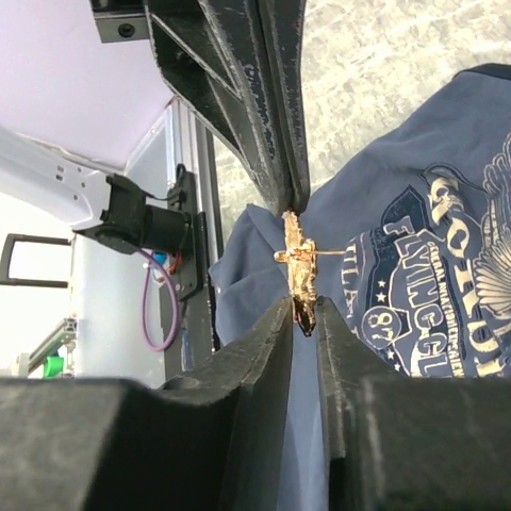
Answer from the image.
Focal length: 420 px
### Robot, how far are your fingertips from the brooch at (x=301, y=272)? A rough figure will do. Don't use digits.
Twenty-one millimetres

